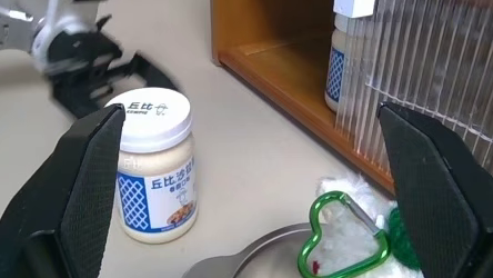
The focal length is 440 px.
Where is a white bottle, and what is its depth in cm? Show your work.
Position in the image: (157, 196)
Edges: (148, 87), (159, 243)
Span in the image = √((159 - 148)² + (243 - 87)²) = 156 px
Real span ≈ 10.4 cm
Depth = focal length · real span / span in the image = 440 · 10.4 / 156 = 29.3 cm
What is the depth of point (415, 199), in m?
0.088
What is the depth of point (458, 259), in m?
0.072
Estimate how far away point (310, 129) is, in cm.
40.1
